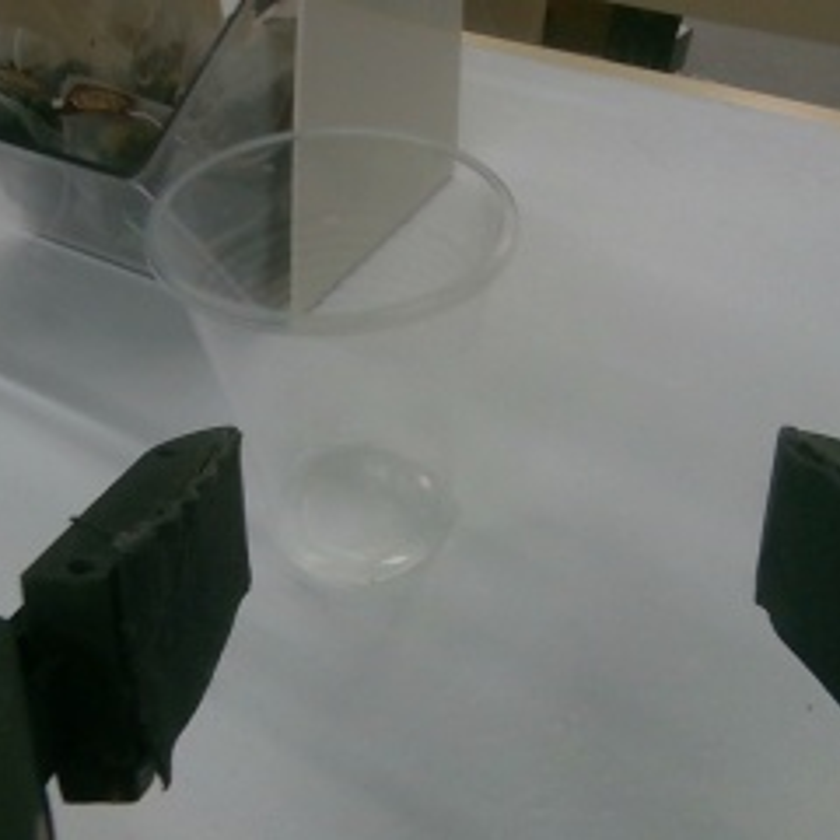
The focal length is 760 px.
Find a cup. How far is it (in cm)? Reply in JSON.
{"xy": [334, 236], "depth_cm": 18.1}
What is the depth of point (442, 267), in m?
0.17
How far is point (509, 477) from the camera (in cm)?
22.3
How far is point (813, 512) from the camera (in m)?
0.09
